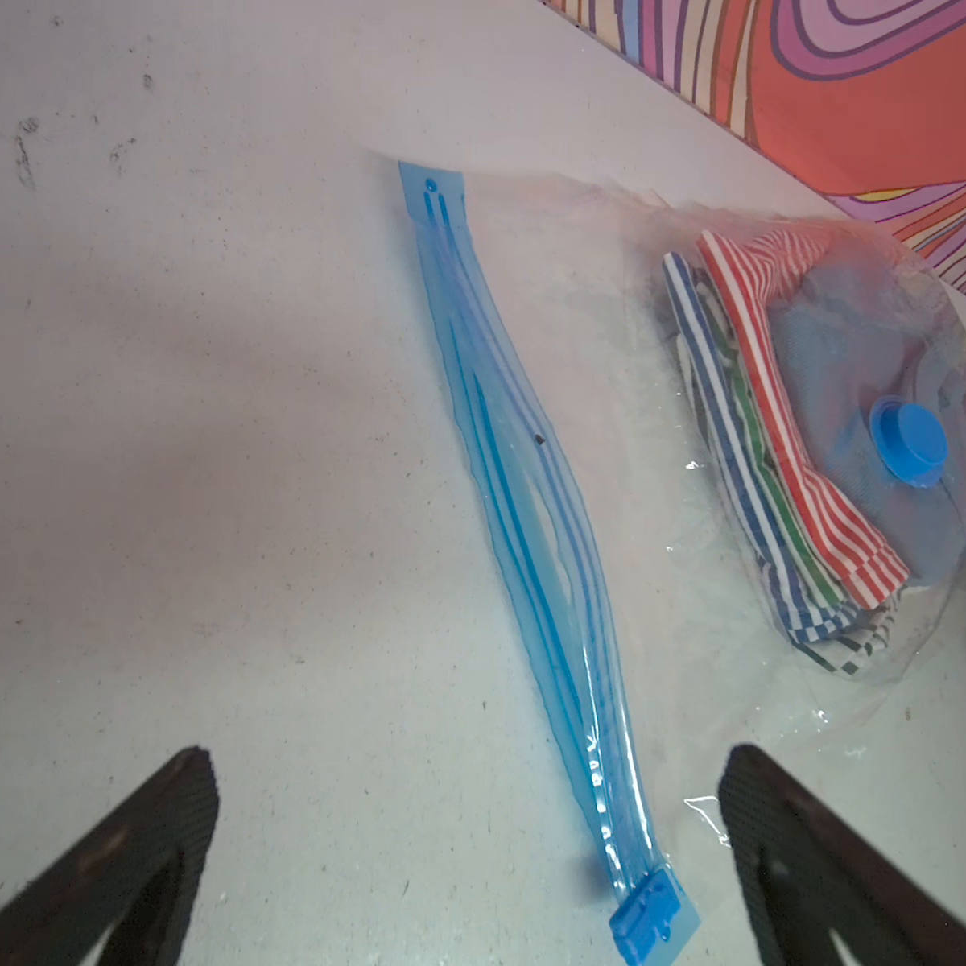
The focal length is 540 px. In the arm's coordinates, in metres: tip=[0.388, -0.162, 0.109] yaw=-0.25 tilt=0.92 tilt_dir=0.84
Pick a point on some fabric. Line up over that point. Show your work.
Fabric: pixel (829, 629)
Spot straight below the gripper: (314, 728)
Error right in the picture ≈ 0.267 m
Error up in the picture ≈ 0.034 m
Picture right, in the arm's axes = (cos(yaw), sin(yaw)) = (cos(-0.25), sin(-0.25)) = (0.969, -0.247)
Picture up, in the arm's axes = (-sin(yaw), cos(yaw)) = (0.247, 0.969)
Move = error right × picture right + error up × picture up = 0.267 × (0.969, -0.247) + 0.034 × (0.247, 0.969) = (0.267, -0.033) m
Goal = tip + move = (0.388, -0.162) + (0.267, -0.033) = (0.655, -0.195) m
Distance to move = √(0.267² + (-0.033)²) = 0.269 m
Lined up before the move (within 0.02 m)? 0.269 ≥ 0.02, so no
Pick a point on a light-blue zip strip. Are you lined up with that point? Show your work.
Light-blue zip strip: pixel (539, 528)
Spot straight below the gripper: (314, 728)
Error right in the picture ≈ 0.090 m
Error up in the picture ≈ 0.069 m
Picture right, in the arm's axes = (cos(yaw), sin(yaw)) = (cos(-0.25), sin(-0.25)) = (0.969, -0.247)
Picture up, in the arm's axes = (-sin(yaw), cos(yaw)) = (0.247, 0.969)
Move = error right × picture right + error up × picture up = 0.090 × (0.969, -0.247) + 0.069 × (0.247, 0.969) = (0.104, 0.045) m
Goal = tip + move = (0.388, -0.162) + (0.104, 0.045) = (0.492, -0.117) m
Distance to move = √(0.104² + 0.045²) = 0.113 m
Lined up (within 0.02 m)? 0.113 ≥ 0.02, so no
